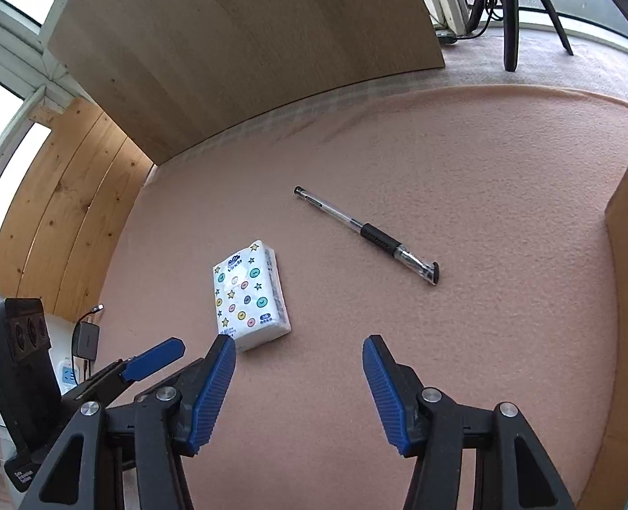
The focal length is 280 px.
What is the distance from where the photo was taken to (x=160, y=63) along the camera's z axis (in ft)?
0.937

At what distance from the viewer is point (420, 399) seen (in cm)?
7.1

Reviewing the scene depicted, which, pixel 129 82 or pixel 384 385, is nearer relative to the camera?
pixel 384 385

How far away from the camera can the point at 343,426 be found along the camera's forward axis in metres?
0.150

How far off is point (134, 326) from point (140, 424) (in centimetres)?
32.4

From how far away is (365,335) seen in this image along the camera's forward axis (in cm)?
17.0

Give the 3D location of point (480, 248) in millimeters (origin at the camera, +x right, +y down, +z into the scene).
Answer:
(108, -5, 155)

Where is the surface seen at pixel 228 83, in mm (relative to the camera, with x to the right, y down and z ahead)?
(-115, -240, 315)

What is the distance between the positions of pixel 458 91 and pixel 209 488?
0.435 m

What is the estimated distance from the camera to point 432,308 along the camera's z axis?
15.7 centimetres

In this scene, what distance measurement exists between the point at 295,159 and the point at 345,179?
0.072 meters

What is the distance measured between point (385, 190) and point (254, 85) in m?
0.249

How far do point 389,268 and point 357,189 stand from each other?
75mm

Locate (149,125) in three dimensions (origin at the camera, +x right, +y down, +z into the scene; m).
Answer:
(-0.295, -0.242, 0.397)

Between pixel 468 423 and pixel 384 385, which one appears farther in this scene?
pixel 384 385

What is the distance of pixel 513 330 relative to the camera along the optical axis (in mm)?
126

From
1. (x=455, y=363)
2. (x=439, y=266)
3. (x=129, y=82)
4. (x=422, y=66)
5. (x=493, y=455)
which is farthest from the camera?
(x=129, y=82)

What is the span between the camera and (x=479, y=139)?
7.17 inches

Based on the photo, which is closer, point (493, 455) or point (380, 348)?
point (493, 455)

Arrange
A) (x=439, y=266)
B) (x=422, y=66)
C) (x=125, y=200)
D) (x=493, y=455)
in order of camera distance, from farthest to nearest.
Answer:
(x=125, y=200), (x=422, y=66), (x=439, y=266), (x=493, y=455)

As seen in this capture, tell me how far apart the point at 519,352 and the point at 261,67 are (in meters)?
0.386

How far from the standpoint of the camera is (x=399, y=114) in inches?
9.06

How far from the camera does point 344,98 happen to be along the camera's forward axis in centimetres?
28.4
